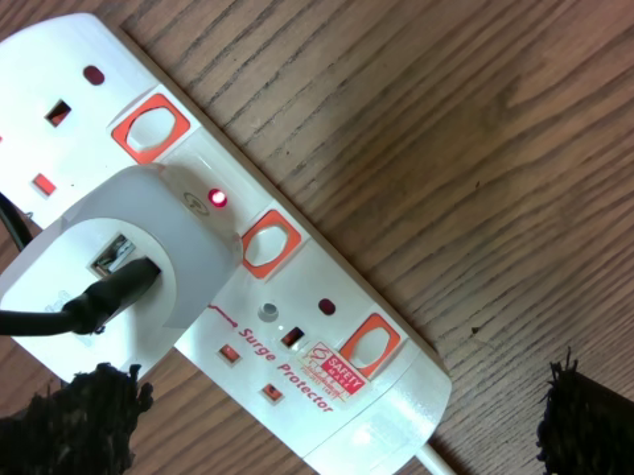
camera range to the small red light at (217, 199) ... 0.149 m
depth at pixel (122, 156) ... 0.146 m
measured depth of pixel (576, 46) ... 0.154 m
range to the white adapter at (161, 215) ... 0.119 m
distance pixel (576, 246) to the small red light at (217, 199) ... 0.145 m
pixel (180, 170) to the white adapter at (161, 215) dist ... 0.033 m
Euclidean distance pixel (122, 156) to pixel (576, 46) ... 0.169 m
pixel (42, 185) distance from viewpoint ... 0.149 m
